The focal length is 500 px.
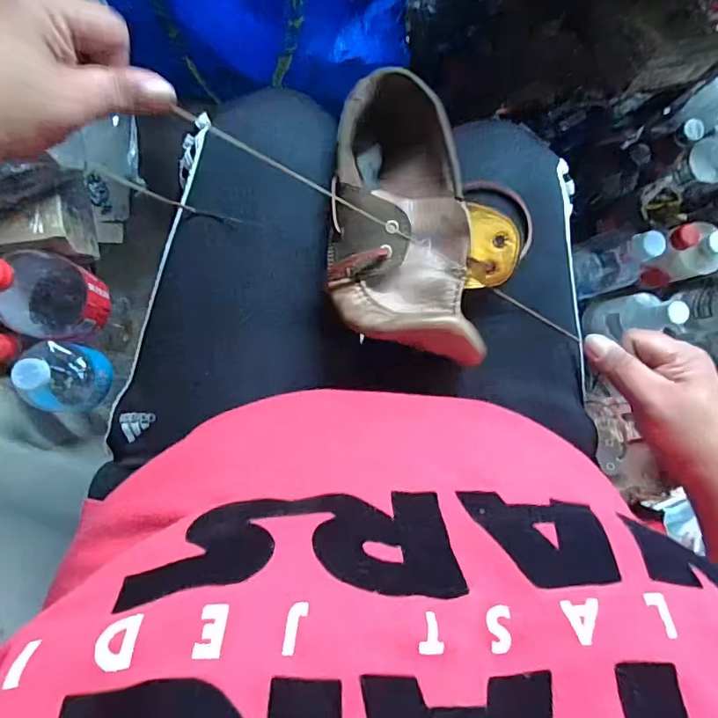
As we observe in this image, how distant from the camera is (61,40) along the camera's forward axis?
0.23 m

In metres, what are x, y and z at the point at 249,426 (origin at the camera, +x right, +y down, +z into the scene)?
(-0.061, 0.037, 0.277)

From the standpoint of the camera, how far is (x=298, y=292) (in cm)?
34.3

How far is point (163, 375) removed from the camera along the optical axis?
1.115 feet

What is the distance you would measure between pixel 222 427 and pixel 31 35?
20.6 cm

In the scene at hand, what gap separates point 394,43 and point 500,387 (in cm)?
57.0

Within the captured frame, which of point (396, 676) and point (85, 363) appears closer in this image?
point (396, 676)

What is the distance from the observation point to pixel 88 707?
0.412 ft

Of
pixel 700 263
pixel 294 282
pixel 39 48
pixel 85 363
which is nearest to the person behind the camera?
pixel 39 48

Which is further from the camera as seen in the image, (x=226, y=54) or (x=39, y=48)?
(x=226, y=54)

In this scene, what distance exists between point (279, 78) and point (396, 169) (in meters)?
0.26

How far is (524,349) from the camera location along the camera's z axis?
0.35m

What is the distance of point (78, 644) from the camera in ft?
0.45

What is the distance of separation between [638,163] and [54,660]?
814 mm

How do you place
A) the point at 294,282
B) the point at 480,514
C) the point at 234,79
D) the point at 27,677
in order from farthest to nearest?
the point at 234,79 > the point at 294,282 > the point at 480,514 > the point at 27,677

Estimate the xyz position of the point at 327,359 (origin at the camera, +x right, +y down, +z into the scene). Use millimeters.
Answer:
(-21, 0, 343)

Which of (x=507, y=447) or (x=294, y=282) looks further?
(x=294, y=282)

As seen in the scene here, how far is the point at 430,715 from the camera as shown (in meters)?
0.14

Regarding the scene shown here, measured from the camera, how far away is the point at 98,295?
0.58m

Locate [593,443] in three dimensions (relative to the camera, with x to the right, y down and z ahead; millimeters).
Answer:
(178, 64, 381)

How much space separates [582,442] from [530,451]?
13.0cm

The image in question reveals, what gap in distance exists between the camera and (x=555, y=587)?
0.16m

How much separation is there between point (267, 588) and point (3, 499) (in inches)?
20.30
